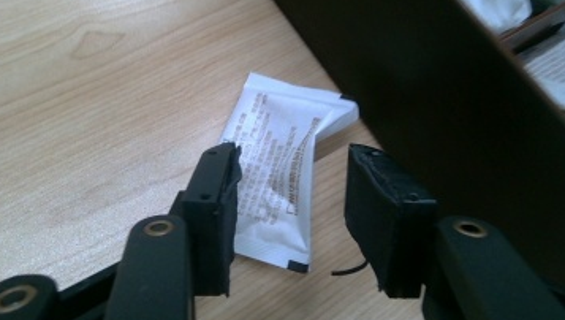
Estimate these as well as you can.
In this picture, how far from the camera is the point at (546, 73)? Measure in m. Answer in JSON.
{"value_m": 0.141}
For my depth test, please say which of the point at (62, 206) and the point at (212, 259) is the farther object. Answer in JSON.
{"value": "point at (62, 206)"}
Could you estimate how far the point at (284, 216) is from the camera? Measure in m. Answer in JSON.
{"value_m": 0.115}
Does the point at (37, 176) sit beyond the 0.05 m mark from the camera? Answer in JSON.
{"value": true}
